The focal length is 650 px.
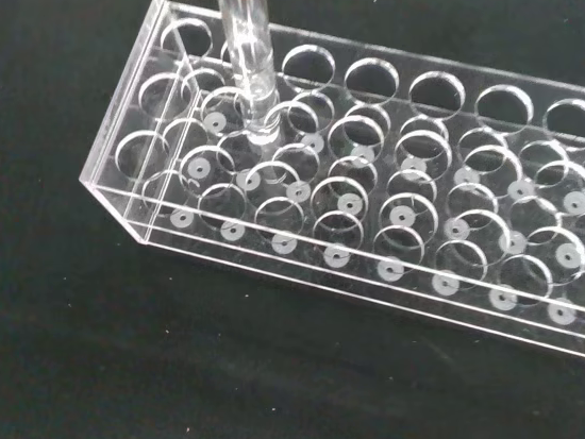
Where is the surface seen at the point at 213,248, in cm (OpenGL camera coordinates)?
(-3.5, -1.3, -28.8)

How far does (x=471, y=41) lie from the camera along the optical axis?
0.321 m

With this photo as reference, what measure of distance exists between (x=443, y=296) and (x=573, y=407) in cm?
6.6

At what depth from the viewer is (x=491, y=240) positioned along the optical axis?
277mm

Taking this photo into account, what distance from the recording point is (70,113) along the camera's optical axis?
1.038ft

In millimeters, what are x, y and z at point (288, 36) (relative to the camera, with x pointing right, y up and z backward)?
(-1, 69, -242)

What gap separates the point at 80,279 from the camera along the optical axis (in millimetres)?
288

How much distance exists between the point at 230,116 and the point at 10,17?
0.135m

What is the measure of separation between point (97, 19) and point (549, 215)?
0.239 metres

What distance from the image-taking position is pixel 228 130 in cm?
29.8

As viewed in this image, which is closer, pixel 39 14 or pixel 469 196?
pixel 469 196

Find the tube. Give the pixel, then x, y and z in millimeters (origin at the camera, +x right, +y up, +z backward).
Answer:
[250, 66], at (-15, 55, -232)

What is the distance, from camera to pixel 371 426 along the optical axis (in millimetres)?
263

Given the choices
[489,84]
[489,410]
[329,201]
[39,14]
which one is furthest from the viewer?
[39,14]

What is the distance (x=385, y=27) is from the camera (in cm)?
32.5

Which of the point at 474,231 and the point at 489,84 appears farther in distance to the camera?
the point at 474,231

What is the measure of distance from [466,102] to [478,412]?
124 millimetres

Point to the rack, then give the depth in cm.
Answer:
[398,228], 28.2 cm

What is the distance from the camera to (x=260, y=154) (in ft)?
0.961
